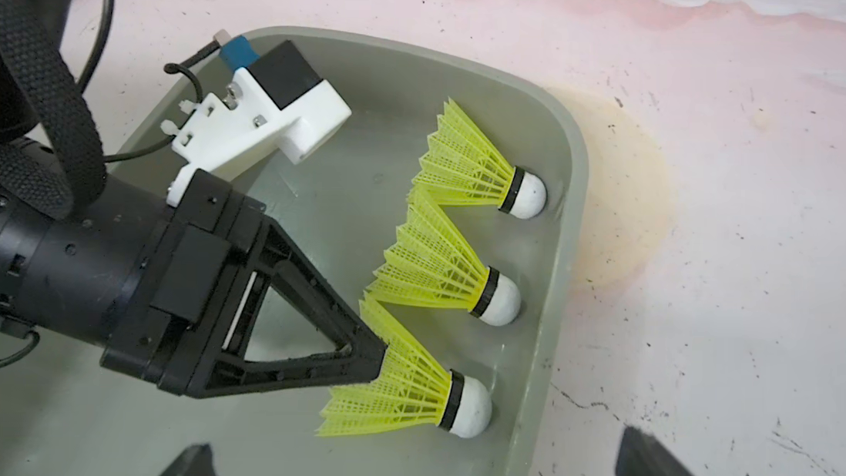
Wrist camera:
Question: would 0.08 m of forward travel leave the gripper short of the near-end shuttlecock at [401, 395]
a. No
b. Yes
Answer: b

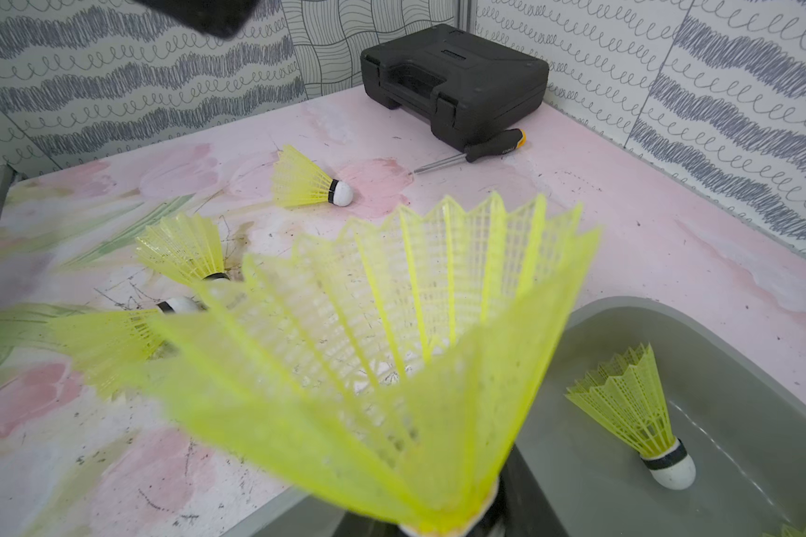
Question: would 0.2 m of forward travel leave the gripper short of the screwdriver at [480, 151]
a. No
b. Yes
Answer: b

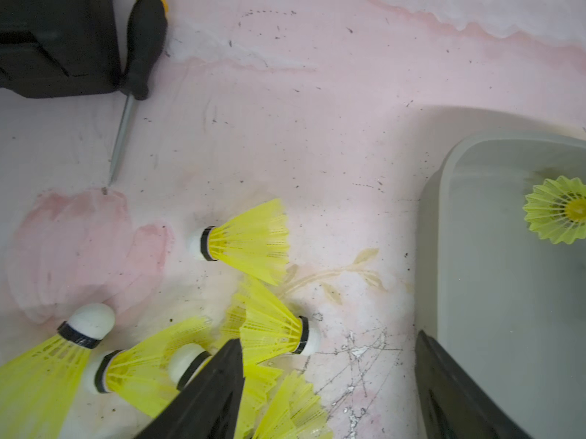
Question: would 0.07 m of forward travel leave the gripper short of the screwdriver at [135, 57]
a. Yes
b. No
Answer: a

